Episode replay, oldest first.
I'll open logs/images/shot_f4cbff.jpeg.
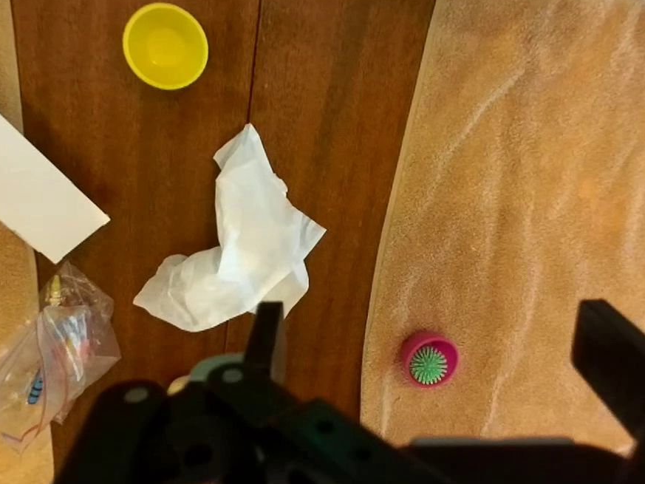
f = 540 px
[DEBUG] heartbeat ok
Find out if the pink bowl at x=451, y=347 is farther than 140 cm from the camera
Nope

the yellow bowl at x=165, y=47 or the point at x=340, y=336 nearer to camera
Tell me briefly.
The yellow bowl at x=165, y=47, it seems.

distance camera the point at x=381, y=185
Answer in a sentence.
It's about 51.5 cm away.

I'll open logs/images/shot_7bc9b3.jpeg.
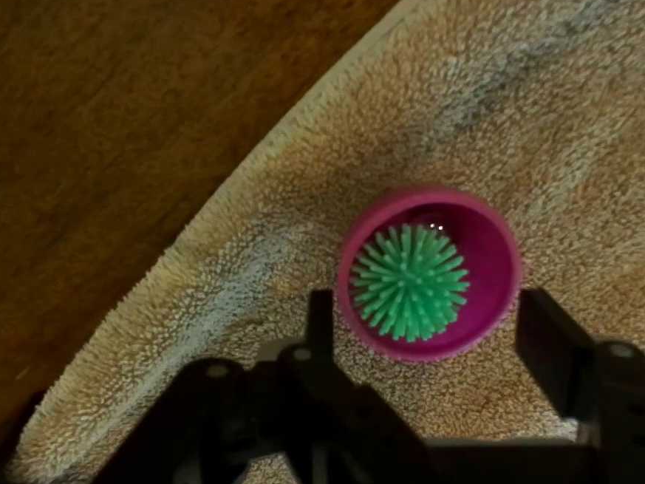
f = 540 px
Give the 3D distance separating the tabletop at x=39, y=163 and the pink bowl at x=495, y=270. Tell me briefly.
Approximately 15.7 cm.

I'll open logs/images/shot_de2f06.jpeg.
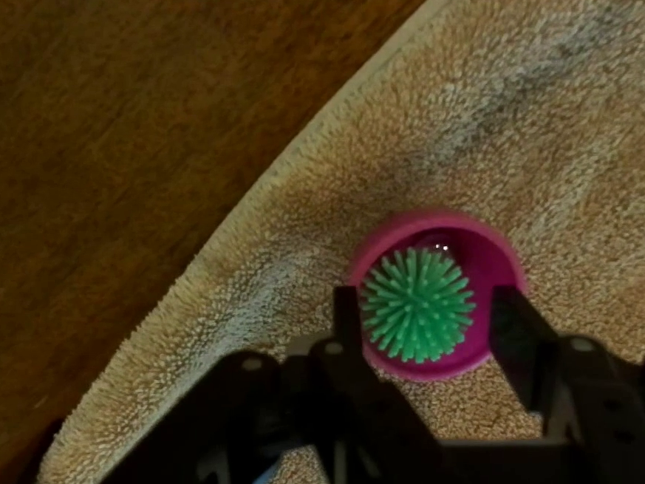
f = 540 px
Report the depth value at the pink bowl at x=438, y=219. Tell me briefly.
Depth: 16.5 cm.

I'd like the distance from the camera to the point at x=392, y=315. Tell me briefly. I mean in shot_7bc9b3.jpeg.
Estimated at 17.1 cm.

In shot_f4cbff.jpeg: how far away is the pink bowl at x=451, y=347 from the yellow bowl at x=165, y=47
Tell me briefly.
Somewhere around 38.5 cm.

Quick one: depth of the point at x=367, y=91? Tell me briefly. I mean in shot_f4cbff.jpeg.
Depth: 48.3 cm.

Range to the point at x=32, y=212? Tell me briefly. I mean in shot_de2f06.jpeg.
19.3 cm or so.

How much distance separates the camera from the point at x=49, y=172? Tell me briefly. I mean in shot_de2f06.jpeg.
18.8 cm from the camera.

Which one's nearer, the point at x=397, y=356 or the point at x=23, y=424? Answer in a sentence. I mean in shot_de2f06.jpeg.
The point at x=397, y=356 is closer.

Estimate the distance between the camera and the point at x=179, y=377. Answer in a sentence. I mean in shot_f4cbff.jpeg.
Its depth is about 53.0 cm.

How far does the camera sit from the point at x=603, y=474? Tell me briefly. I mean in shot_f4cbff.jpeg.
About 8.7 cm.

